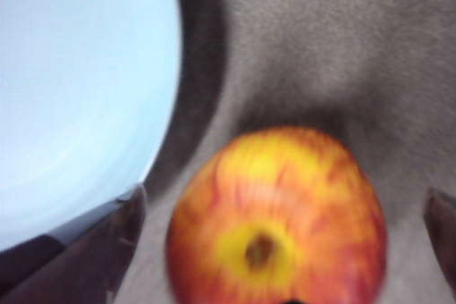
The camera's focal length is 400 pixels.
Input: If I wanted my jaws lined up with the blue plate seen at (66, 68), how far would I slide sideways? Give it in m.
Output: Left 0.094 metres.
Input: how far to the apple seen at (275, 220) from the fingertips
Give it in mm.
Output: 23 millimetres.
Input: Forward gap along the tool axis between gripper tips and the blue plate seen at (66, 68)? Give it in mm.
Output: 55 millimetres.
